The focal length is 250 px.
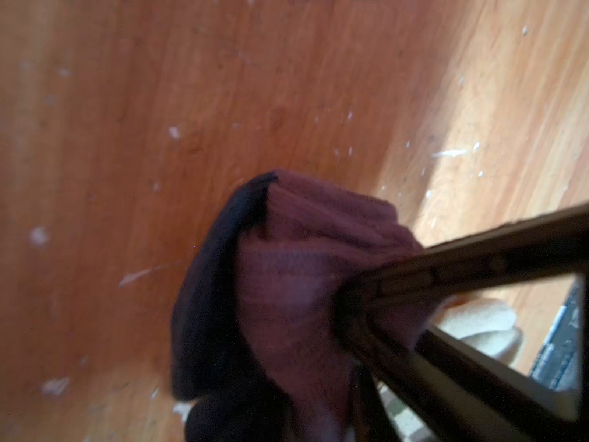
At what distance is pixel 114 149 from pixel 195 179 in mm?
22

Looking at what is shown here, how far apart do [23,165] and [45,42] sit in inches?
1.17

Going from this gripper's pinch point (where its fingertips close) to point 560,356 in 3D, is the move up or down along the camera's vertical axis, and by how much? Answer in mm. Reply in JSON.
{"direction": "down", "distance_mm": 75}

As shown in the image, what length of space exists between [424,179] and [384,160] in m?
0.03

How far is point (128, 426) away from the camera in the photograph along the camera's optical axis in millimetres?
103

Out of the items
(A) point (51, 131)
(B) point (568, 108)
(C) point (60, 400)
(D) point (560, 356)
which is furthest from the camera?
(D) point (560, 356)

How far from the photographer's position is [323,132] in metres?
0.09

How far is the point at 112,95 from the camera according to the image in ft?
0.24

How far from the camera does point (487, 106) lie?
0.358 ft

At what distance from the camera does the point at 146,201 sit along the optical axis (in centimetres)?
8.2

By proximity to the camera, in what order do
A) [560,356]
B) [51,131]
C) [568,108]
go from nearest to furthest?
1. [51,131]
2. [568,108]
3. [560,356]

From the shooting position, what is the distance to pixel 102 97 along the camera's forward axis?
2.81 inches

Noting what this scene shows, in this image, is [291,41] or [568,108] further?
[568,108]

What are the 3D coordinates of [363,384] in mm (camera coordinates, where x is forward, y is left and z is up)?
(72, -21, -45)

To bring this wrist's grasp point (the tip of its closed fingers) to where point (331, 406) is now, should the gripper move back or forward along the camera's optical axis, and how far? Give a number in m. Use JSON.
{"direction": "back", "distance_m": 0.022}

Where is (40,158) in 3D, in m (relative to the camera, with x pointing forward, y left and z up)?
(0.072, 0.067, 0.016)

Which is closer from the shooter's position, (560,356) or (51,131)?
(51,131)

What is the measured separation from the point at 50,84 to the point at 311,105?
71 millimetres

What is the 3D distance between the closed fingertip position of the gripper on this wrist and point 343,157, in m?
0.07

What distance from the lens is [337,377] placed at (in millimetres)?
75

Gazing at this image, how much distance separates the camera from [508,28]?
10.0 cm

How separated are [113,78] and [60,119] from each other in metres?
0.02

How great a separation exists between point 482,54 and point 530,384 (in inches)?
4.65

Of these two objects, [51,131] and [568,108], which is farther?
[568,108]

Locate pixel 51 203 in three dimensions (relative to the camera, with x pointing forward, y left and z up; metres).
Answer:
(0.076, 0.067, 0.005)

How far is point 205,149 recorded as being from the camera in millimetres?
82

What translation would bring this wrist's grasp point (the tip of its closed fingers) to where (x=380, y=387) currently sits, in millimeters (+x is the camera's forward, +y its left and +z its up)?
(38, -39, -36)
